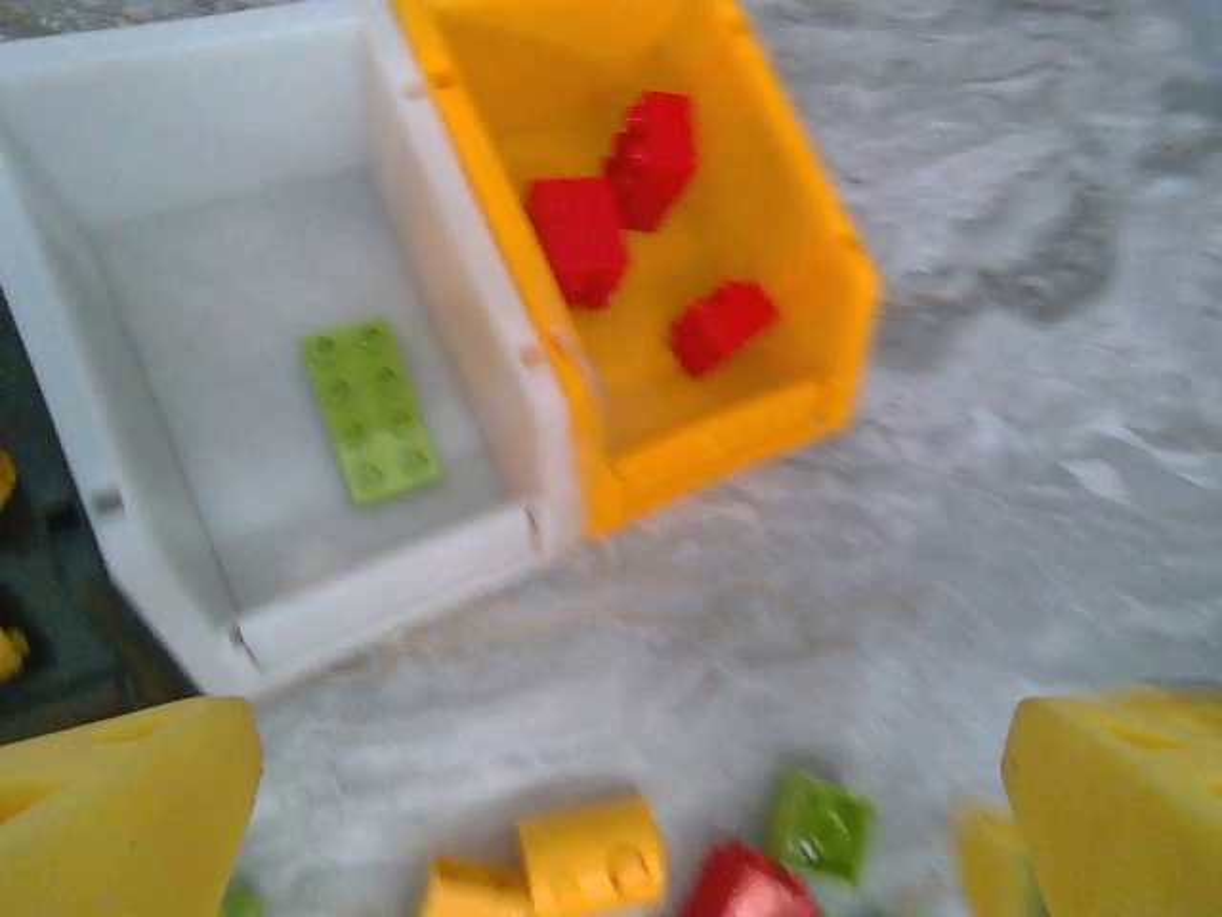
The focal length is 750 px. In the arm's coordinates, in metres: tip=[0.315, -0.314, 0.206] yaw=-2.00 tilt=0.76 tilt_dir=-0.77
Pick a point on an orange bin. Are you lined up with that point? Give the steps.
Orange bin: at (726, 430)
Going straight down, the gripper lands at: (471, 689)
Gap right in the image ~ 0.080 m
Gap up in the image ~ 0.089 m
Image right, in the arm's axes = (cos(yaw), sin(yaw)) = (cos(-2.00), sin(-2.00)) = (-0.416, -0.909)
Image up, in the arm's axes = (-sin(yaw), cos(yaw)) = (0.909, -0.416)
Move = gap right * image right + gap up * image up = 0.080 * (-0.416, -0.909) + 0.089 * (0.909, -0.416) = (0.048, -0.110) m
Target = tip + move = (0.315, -0.314) + (0.048, -0.110) = (0.363, -0.424) m
Length of the move = sqrt(0.048**2 + (-0.110)**2) = 0.120 m
Lined up (within 0.02 m)? 0.120 >= 0.02, so no
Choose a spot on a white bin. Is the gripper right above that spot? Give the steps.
White bin: at (489, 323)
Going straight down, the gripper lands at: (471, 689)
Gap right in the image ~ -0.008 m (measured in the arm's xy plane; from this camera angle, the point appears right of the landing spot)
Gap up in the image ~ 0.105 m
Image right, in the arm's axes = (cos(yaw), sin(yaw)) = (cos(-2.00), sin(-2.00)) = (-0.416, -0.909)
Image up, in the arm's axes = (-sin(yaw), cos(yaw)) = (0.909, -0.416)
Move = gap right * image right + gap up * image up = -0.008 * (-0.416, -0.909) + 0.105 * (0.909, -0.416) = (0.099, -0.036) m
Target = tip + move = (0.315, -0.314) + (0.099, -0.036) = (0.414, -0.350) m
Length of the move = sqrt(0.099**2 + (-0.036)**2) = 0.105 m
Lined up (within 0.02 m)? 0.105 >= 0.02, so no
